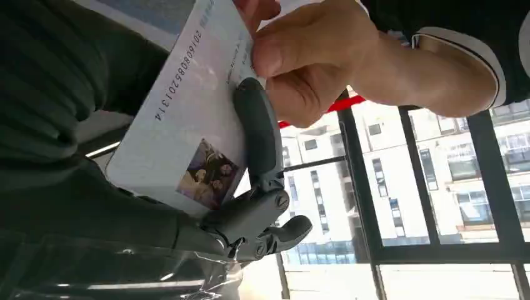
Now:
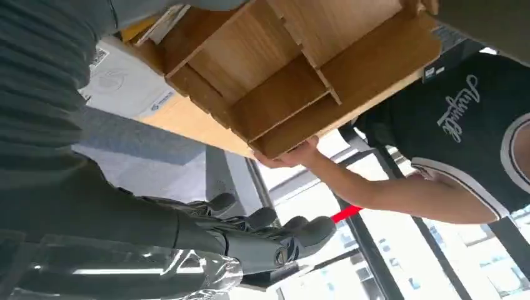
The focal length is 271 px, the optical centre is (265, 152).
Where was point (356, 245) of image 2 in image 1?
[343, 150]
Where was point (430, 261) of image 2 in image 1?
[407, 178]
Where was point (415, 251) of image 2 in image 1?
[397, 167]
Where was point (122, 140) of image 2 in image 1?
out of view
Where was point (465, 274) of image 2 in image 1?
[435, 194]
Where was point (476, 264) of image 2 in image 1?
[449, 187]
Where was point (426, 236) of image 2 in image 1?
[412, 155]
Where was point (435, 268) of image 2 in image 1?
[410, 184]
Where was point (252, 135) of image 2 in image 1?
out of view
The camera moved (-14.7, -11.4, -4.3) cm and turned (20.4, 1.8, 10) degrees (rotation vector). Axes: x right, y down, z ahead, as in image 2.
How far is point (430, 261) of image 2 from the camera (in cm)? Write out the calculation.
Match in image 1: (407, 178)
Lens distortion: small
Corrected for the turn = (407, 178) rotated by (-20.4, -1.8, -10) degrees = (419, 254)
Parallax in x = 419 − 430 = -11 px
Pixels from centre = 419 − 265 = 154 px
Depth = (focal length × move right − pixels from centre × move ahead) / parallax = (271 × (-14.7) − 154 × (-4.3)) / (-11) = (-3983.7 − (-662.2)) / (-11) = -3321.5 / (-11) = 302.0 cm
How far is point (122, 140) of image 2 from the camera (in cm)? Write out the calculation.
Match in image 1: out of view, so can't triangulate
Depth by eye ≈ 162.3 cm
